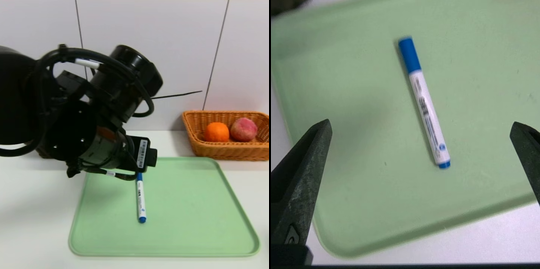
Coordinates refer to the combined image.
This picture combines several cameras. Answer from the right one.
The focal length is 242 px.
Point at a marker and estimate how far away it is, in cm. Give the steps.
Position in the image: (424, 102)
Endpoints: (403, 38), (445, 168)
Size in pixels = sqrt((445 - 403)^2 + (168 - 38)^2) = 137 px
Real size ≈ 15.6 cm
Depth = focal length * real size / size in pixels = 242 * 15.6 / 137 = 27.6 cm
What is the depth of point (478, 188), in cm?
28.6
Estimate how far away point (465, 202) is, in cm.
28.4
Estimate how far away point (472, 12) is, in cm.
29.8
